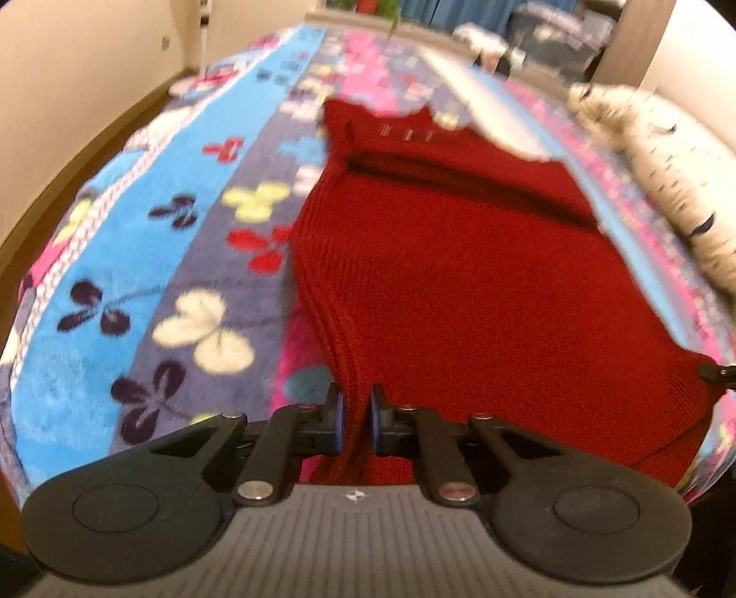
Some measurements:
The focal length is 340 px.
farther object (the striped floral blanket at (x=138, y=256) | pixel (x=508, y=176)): Pixel (x=508, y=176).
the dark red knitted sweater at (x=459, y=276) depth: 298 millimetres.
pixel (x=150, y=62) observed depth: 1213 millimetres.
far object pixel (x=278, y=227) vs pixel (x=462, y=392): Pixel (x=278, y=227).
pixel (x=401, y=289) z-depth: 273 millimetres.
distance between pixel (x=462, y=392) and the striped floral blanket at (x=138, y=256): 282 millimetres.
